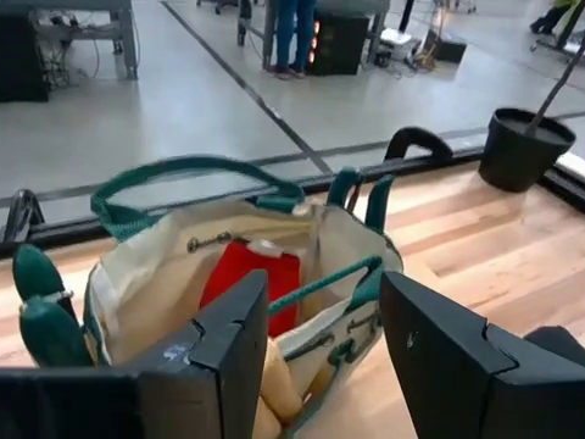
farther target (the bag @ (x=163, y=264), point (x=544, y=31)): Point (x=544, y=31).
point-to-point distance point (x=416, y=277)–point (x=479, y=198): 238 millimeters.
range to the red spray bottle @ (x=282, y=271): 286 millimeters.
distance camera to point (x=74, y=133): 2203 millimeters.
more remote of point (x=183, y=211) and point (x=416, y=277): Point (x=416, y=277).
